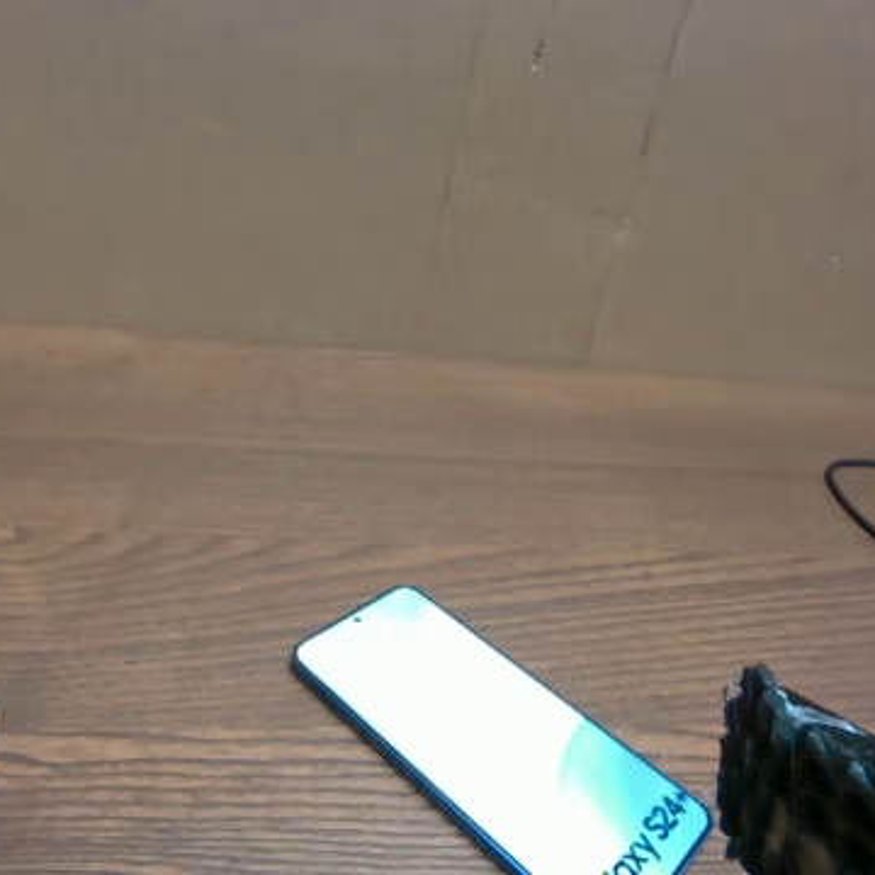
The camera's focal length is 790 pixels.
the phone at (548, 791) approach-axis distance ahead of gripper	130 mm
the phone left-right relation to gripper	Right
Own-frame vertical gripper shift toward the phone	Down
